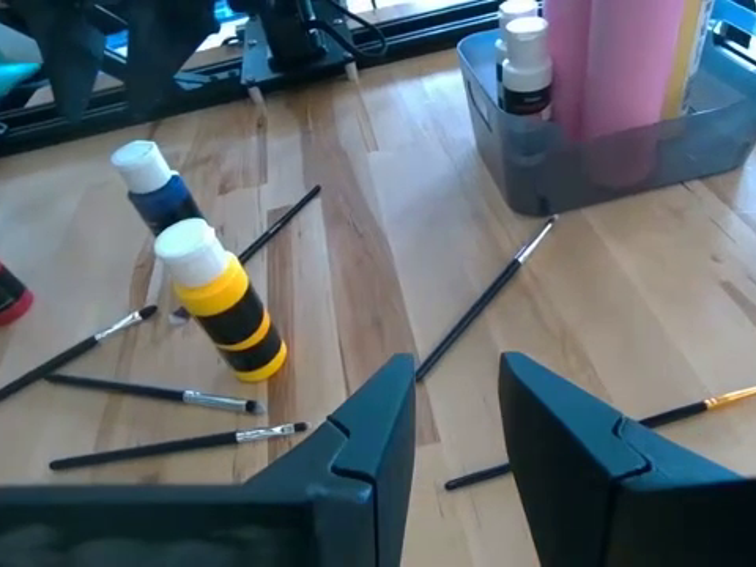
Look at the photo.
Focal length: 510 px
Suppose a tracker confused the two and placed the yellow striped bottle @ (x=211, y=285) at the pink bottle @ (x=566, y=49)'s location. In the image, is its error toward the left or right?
right
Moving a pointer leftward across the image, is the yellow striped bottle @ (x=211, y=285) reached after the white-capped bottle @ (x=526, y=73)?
yes
